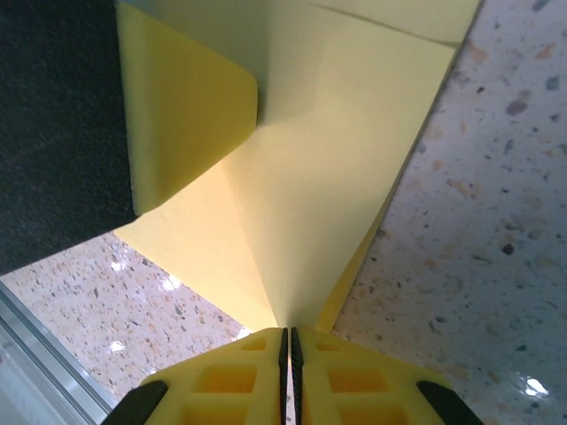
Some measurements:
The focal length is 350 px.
To bring the fingertips to the yellow paper at 349,84, the gripper must move 1.3 cm to the right, 6.4 cm up and 1.3 cm forward.
